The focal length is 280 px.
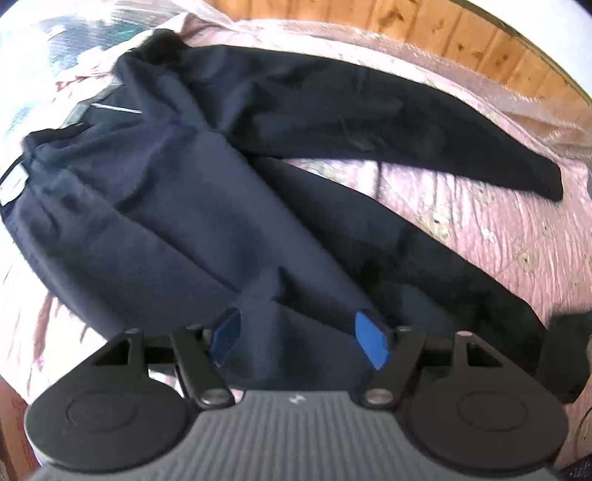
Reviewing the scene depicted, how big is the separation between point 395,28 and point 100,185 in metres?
0.636

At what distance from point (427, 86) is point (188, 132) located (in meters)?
0.434

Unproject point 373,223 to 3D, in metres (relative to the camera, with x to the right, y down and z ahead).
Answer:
(0.077, -0.031, 0.268)

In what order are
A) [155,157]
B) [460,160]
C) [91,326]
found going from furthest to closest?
[460,160] > [155,157] > [91,326]

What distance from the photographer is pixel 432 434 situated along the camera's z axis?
0.144 feet

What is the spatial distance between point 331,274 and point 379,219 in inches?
3.32

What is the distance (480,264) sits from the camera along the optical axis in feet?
0.878

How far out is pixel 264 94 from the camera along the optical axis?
1.068 feet

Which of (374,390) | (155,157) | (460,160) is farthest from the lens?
(460,160)

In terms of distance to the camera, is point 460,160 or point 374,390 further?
point 460,160

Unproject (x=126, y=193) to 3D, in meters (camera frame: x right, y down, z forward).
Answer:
(-0.180, -0.065, 0.248)

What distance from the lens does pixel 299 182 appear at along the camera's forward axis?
279 mm

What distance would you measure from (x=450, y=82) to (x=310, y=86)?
1.191ft

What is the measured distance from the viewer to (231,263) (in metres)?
0.236

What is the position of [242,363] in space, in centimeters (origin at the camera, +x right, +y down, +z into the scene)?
(-4.1, 8.3, 19.7)

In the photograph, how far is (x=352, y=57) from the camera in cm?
45.2

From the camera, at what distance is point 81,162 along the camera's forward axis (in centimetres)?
25.8

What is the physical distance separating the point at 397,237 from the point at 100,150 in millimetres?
370

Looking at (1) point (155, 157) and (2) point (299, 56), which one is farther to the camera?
(2) point (299, 56)

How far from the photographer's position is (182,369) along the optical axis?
0.232ft

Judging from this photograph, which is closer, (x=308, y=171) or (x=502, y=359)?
(x=502, y=359)

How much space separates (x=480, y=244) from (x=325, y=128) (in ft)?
0.776

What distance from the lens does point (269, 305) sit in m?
0.217
